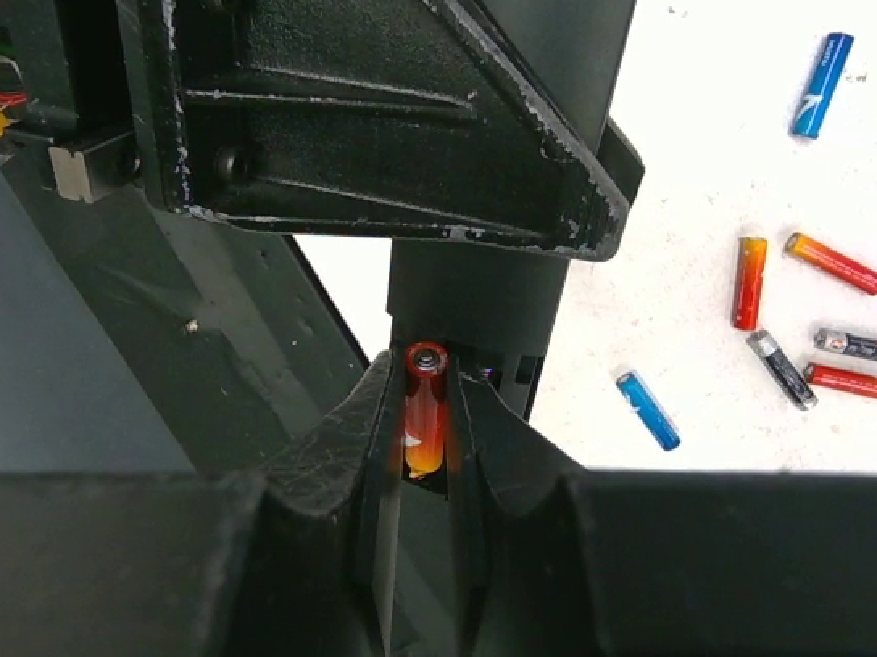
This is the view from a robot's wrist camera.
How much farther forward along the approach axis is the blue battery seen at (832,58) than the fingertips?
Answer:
I'd say 16 centimetres.
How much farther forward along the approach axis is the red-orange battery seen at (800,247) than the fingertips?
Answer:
I'd say 11 centimetres.
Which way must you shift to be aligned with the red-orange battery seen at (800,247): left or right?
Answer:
Right, that's it.
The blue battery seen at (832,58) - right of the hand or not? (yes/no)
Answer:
Yes
